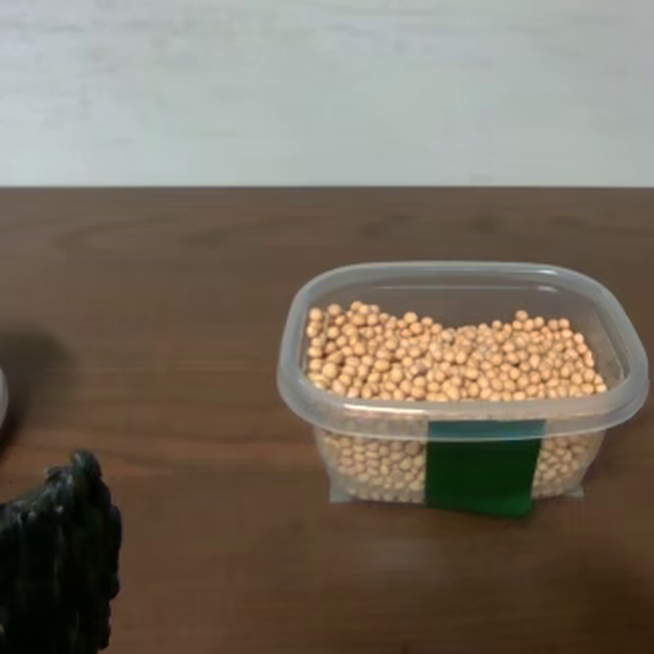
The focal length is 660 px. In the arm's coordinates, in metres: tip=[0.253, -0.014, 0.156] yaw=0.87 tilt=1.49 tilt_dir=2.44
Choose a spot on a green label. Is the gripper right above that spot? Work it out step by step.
Green label: pixel (479, 471)
Spot straight below the gripper: below the picture
Gap right in the picture: about 0.023 m
Gap up in the picture: about 0.136 m
Picture right, in the arm's axes = (cos(yaw), sin(yaw)) = (cos(0.87), sin(0.87)) = (0.645, 0.764)
Picture up, in the arm's axes = (-sin(yaw), cos(yaw)) = (-0.764, 0.645)
Move = gap right * picture right + gap up * picture up = 0.023 * (0.645, 0.764) + 0.136 * (-0.764, 0.645) = (-0.089, 0.105) m
New position = tip + move = (0.253, -0.014) + (-0.089, 0.105) = (0.164, 0.091) m
Length of the move = sqrt((-0.089)^2 + 0.105^2) = 0.138 m
Lined up (within 0.02 m)? 0.138 >= 0.02, so no
